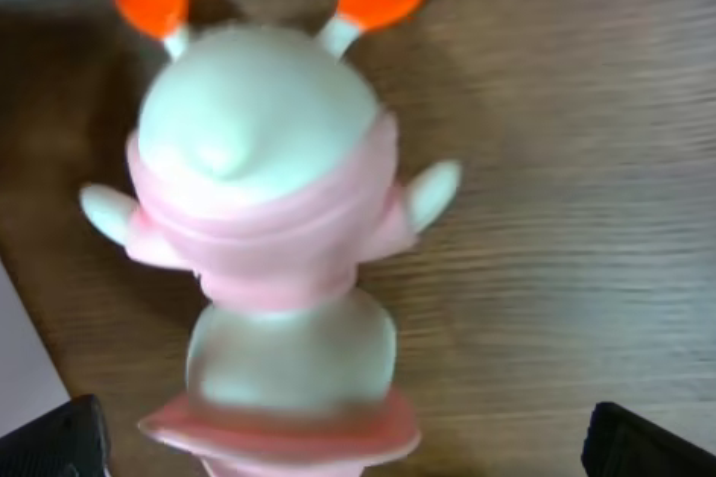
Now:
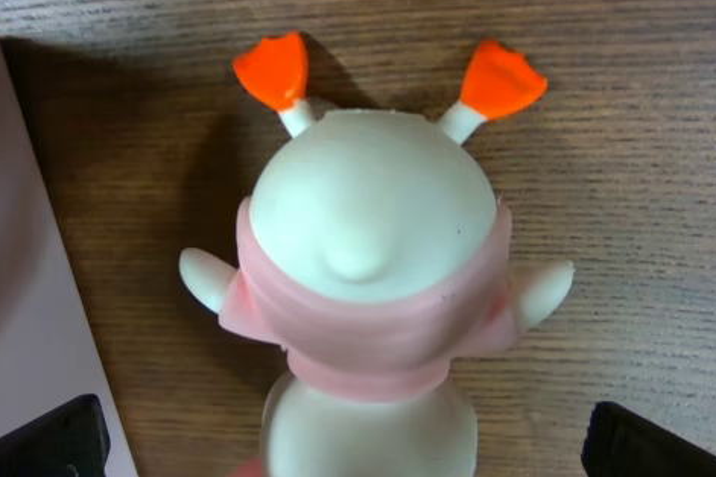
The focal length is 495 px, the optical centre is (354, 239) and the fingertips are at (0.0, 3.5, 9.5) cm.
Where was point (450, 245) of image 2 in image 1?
[326, 142]
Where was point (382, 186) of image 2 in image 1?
[250, 90]
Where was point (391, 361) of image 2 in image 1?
[287, 262]
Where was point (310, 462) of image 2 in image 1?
[234, 374]
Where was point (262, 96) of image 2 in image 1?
[144, 25]
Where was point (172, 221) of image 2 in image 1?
[78, 169]
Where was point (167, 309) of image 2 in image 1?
[89, 260]
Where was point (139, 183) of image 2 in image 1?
[38, 133]
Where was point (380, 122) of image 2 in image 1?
[249, 35]
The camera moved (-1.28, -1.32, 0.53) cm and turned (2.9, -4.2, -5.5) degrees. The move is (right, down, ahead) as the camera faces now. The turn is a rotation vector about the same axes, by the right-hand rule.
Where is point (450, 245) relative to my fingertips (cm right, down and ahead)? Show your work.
In image 1: (326, 142)
Lens distortion: small
Without the rotation = (326, 142) rotated by (-2.9, 4.2, 5.5) degrees = (370, 167)
Parallax in x = 370 - 450 = -80 px
Pixels from centre = 370 - 354 = 16 px
Depth = (focal length × move right - pixels from centre × move ahead) / parallax = (495 × (-1.28) - 16 × 0.53) / (-80) = (-633.6 - 8.48) / (-80) = -642.08 / (-80) = 8.0 cm
Right of the camera = (x - centre x) × depth / focal length = (450 - 354) × 8.0 / 495 = 1.6 cm
Down from the camera = (y - centre y) × depth / focal length = (245 - 239) × 8.0 / 495 = 0.1 cm
From the fingertips = (right, down, depth) - fingertips = (1.6, 0.1, 8.0) - (0.0, 3.5, 9.5) = (1.6, -3.4, -1.5) cm
Between the fingers? no
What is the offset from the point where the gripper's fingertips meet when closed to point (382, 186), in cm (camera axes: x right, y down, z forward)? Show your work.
In image 1: (250, 90)
Lens distortion: small
Without the rotation = (250, 90) rotated by (-2.9, 4.2, 5.5) degrees = (302, 111)
Parallax in x = 302 - 382 = -80 px
Pixels from centre = 302 - 354 = -52 px
Depth = (focal length × move right - pixels from centre × move ahead) / parallax = (495 × (-1.28) - (-52) × 0.53) / (-80) = (-633.6 - (-27.56)) / (-80) = -606.04 / (-80) = 7.6 cm
Right of the camera = (x - centre x) × depth / focal length = (382 - 354) × 7.6 / 495 = 0.4 cm
Down from the camera = (y - centre y) × depth / focal length = (186 - 239) × 7.6 / 495 = -0.8 cm
From the fingertips = (right, down, depth) - fingertips = (0.4, -0.8, 7.6) - (0.0, 3.5, 9.5) = (0.4, -4.3, -1.9) cm
Between the fingers? no
